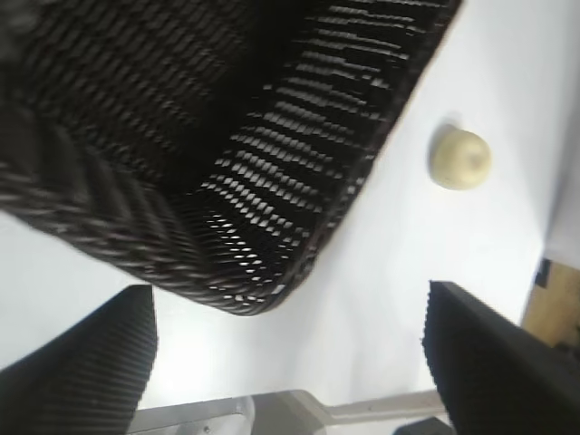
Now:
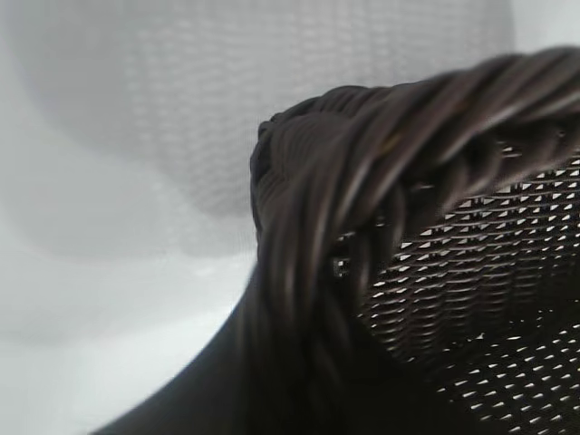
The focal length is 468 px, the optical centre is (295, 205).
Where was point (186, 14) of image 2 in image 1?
out of view
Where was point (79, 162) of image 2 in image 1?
out of view
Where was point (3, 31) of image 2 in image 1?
out of view
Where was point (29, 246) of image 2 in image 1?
out of view
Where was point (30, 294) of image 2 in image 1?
out of view
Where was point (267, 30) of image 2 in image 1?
out of view
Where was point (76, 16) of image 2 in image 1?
out of view
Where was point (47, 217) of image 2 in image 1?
out of view
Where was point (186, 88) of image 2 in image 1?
out of view
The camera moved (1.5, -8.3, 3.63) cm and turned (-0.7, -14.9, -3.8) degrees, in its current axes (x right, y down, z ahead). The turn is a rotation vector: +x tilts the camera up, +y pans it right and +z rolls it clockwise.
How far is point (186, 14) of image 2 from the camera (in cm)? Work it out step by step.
Match in image 1: out of view, so can't triangulate
Depth by eye ≈ 23.3 cm
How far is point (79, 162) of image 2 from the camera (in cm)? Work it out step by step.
Match in image 1: out of view, so can't triangulate
Depth by eye ≈ 22.9 cm
